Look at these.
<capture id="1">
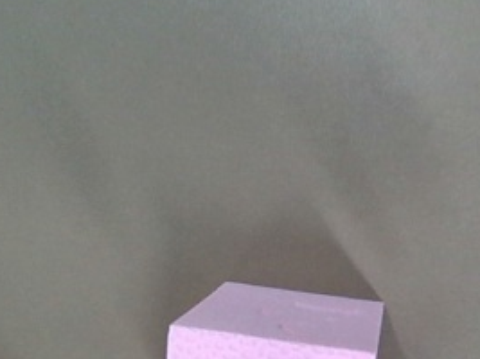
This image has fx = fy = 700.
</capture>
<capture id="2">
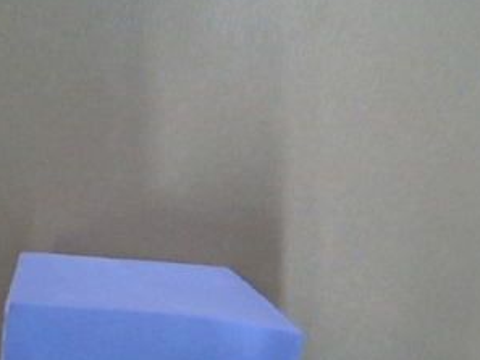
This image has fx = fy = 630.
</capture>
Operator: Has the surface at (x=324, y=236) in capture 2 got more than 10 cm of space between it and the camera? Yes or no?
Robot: yes
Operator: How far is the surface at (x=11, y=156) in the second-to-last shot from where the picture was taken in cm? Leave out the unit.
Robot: 28.1
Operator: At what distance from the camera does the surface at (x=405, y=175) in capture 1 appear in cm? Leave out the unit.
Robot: 24.6
